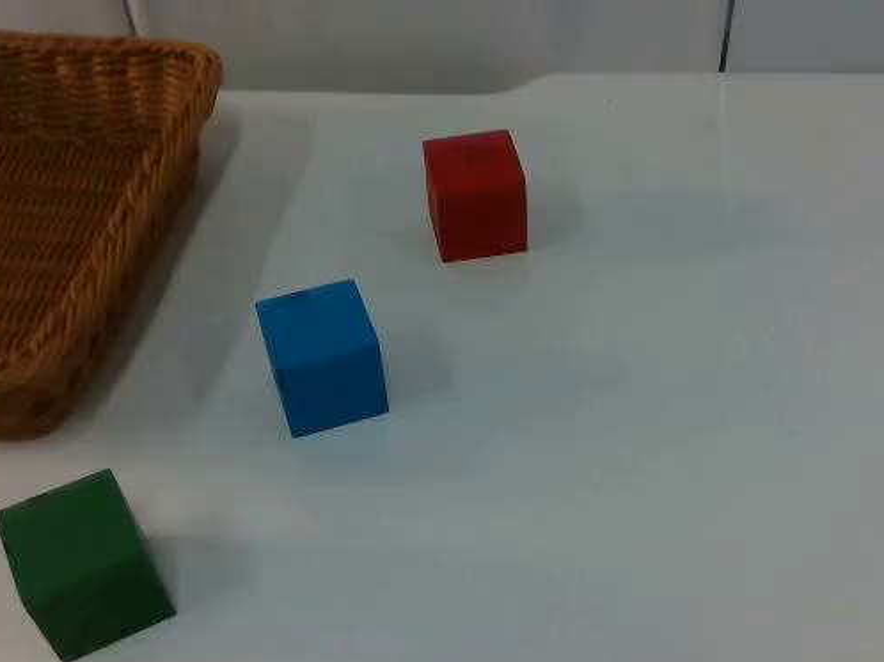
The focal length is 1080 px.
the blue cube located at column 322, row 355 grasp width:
5.0 cm
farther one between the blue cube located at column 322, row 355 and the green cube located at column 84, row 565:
The blue cube
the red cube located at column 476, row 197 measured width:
5.4 cm
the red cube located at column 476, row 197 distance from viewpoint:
57.9 cm
